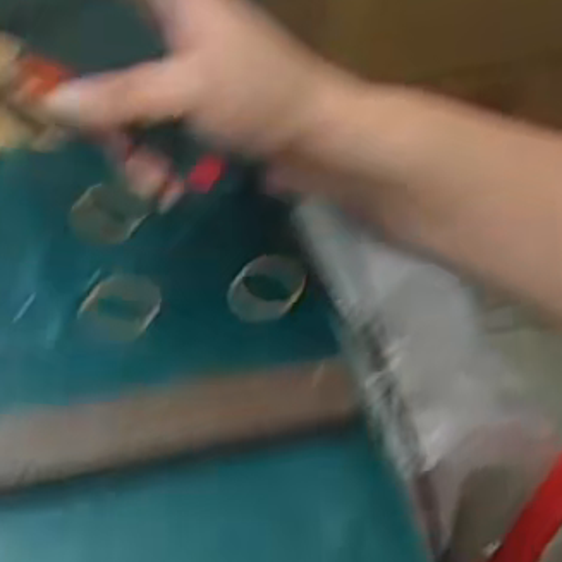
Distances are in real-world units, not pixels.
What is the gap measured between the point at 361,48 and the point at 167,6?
0.984 metres

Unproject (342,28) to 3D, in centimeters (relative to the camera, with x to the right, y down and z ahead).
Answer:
(7.9, -32.5, 129.1)

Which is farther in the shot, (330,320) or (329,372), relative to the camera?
(330,320)

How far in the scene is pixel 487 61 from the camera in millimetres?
1508

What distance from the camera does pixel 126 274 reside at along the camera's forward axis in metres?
0.473

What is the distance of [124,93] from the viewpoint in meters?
0.382

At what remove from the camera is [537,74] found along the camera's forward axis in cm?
157.9

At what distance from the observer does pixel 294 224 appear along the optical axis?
1.548 feet

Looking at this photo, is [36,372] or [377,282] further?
[377,282]

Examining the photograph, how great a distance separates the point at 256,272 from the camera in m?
0.480

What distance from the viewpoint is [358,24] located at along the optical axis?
4.277 ft

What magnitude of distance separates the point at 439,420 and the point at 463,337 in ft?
0.295

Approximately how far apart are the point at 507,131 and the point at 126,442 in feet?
0.673

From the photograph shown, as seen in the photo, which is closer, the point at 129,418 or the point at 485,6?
the point at 129,418

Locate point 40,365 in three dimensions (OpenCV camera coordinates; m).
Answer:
(-0.105, 0.037, 0.434)

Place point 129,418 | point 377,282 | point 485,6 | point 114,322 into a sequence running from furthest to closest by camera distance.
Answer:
point 485,6, point 377,282, point 114,322, point 129,418

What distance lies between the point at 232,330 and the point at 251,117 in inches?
4.42

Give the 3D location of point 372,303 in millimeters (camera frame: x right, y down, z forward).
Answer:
(75, 18, 824)

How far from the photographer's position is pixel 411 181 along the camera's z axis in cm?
41.8

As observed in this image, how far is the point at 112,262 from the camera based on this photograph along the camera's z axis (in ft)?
1.574

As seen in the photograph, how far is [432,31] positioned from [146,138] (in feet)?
3.534

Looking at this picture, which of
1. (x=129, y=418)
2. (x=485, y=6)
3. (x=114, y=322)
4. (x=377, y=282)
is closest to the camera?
(x=129, y=418)

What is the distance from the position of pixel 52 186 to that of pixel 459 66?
108.6 cm
